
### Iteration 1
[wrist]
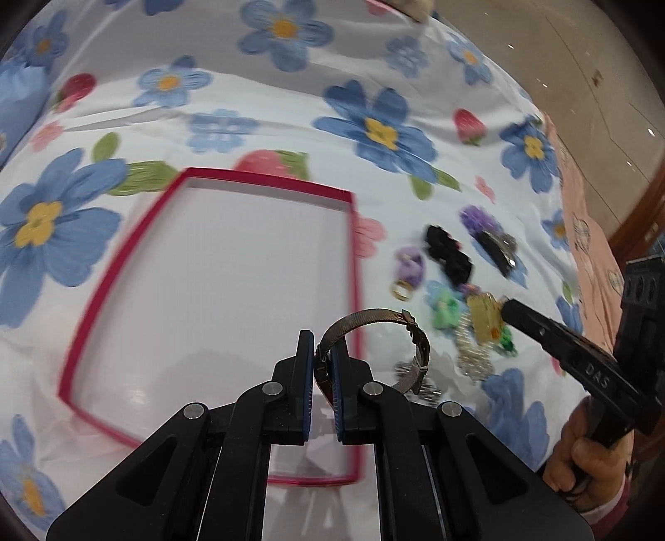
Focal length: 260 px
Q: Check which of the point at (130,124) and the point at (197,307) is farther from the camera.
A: The point at (130,124) is farther.
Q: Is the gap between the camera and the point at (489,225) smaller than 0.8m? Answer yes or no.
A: Yes.
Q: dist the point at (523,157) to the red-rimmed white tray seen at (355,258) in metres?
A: About 0.714m, straight-line.
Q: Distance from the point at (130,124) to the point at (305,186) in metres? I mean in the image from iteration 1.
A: I get 0.326m.

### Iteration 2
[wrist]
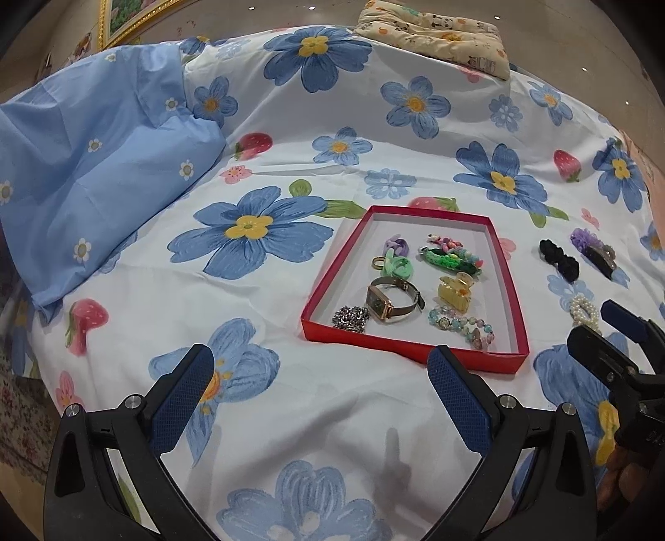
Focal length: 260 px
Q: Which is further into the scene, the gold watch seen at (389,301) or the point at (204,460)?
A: The more distant is the gold watch seen at (389,301).
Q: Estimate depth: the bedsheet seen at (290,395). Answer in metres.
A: It's roughly 0.155m from the lens.
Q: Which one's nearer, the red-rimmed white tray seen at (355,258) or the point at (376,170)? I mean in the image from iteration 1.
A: Pretty sure it's the red-rimmed white tray seen at (355,258).
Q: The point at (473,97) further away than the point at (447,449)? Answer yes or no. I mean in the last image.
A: Yes.
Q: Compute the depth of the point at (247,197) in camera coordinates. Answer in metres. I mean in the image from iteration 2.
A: Looks like 0.506m.
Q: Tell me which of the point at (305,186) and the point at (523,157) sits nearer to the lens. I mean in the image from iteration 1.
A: The point at (305,186) is closer to the camera.
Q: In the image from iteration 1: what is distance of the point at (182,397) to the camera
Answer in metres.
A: Approximately 0.149m.
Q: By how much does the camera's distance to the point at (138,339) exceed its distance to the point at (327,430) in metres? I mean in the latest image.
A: by 0.092m
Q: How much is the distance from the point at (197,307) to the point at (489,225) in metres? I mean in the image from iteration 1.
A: 0.459m
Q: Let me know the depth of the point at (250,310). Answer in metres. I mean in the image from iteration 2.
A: It's 0.275m away.
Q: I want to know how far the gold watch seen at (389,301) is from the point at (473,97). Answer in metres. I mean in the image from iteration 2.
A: Approximately 0.632m.
